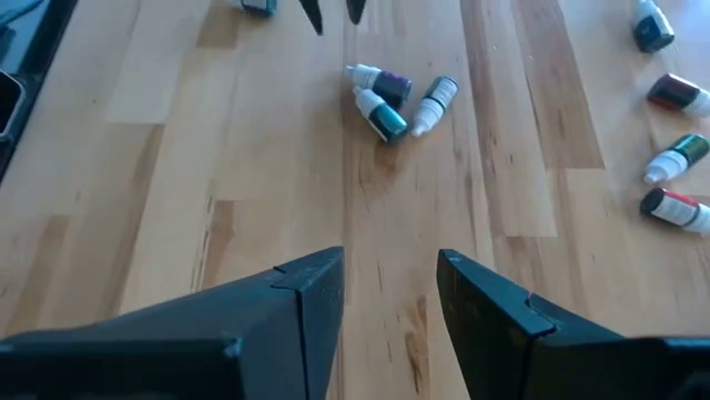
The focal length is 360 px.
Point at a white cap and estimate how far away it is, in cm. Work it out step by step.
Position in the image: (667, 167)
Edge pixels: (645, 180), (682, 155)
Apparent size = √((682 - 645)² + (180 - 155)²) = 45 px
Actual size ≈ 2.8 cm
Distance = focal length · actual size / apparent size = 360 · 2.8 / 45 = 22.4 cm
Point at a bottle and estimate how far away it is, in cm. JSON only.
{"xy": [388, 122], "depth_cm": 23.9}
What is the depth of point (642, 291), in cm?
21.8
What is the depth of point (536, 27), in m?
0.299
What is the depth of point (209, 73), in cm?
26.8
